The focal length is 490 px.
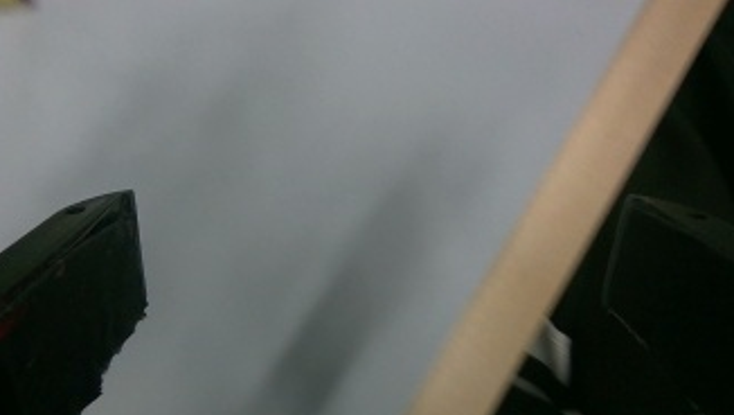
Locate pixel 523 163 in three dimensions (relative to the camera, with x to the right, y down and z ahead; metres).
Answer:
(0.059, -0.017, 0.191)

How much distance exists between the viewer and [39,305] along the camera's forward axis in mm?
61

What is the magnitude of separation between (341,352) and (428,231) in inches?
2.15

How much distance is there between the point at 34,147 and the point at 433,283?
155mm

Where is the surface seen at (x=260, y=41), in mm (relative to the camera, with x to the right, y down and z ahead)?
(-41, -63, 182)

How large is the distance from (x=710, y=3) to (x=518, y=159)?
0.102 metres

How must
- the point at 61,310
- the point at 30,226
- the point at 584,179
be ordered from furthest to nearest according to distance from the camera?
the point at 584,179, the point at 30,226, the point at 61,310

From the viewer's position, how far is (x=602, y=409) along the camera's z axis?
226 millimetres

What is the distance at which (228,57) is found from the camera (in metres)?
0.180

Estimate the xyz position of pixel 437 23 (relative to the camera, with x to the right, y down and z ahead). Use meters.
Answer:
(0.027, -0.071, 0.191)

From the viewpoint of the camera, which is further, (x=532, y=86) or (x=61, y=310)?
(x=532, y=86)

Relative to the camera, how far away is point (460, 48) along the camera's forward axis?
0.627ft

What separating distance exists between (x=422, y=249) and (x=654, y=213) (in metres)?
0.102

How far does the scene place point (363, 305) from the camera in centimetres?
17.9

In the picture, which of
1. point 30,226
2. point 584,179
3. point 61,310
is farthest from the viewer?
point 584,179

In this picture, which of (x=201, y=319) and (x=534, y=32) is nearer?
(x=201, y=319)

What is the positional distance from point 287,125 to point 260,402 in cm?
10.1

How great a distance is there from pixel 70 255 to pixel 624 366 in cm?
23.0

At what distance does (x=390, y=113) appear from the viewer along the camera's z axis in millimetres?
186

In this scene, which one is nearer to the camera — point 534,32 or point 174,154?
point 174,154

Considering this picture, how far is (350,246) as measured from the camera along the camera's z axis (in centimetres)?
18.0

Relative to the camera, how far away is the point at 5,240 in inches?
6.50

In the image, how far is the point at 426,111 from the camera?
188 millimetres
